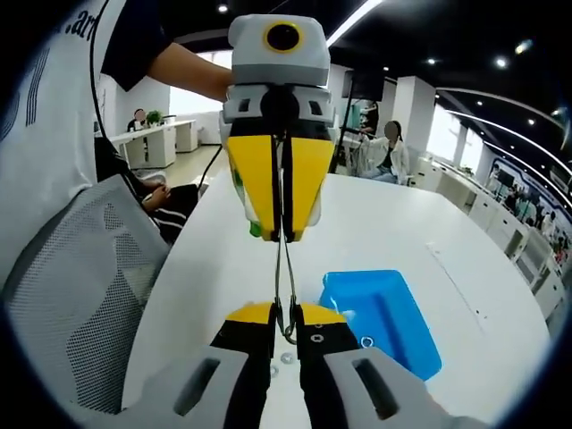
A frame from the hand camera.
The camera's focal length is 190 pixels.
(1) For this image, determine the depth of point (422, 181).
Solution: I'd say 267.7 cm.
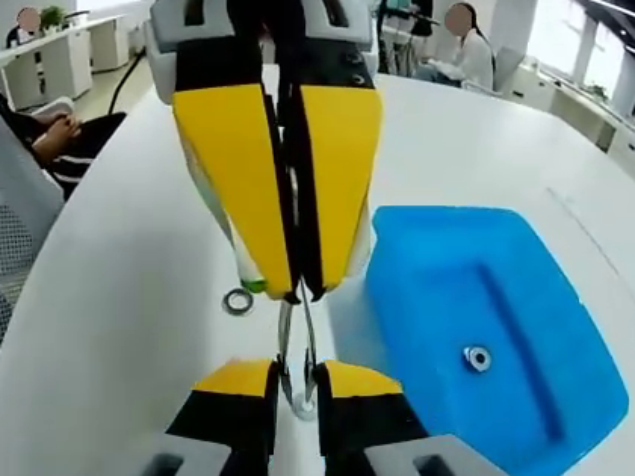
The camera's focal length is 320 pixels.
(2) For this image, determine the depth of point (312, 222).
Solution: I'd say 7.5 cm.
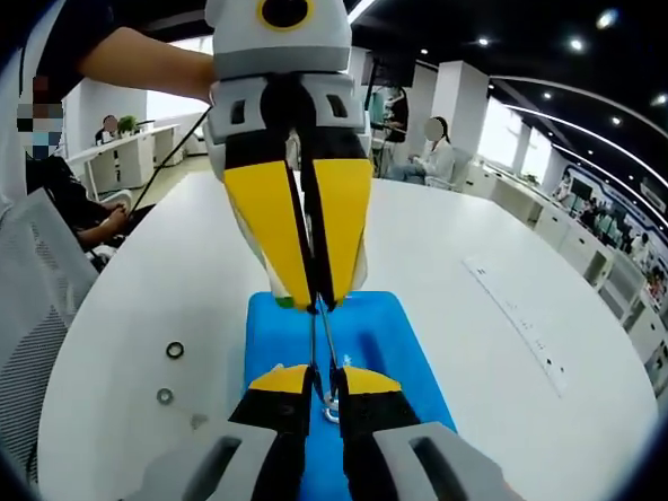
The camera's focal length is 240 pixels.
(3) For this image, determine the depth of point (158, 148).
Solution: I'd say 284.7 cm.
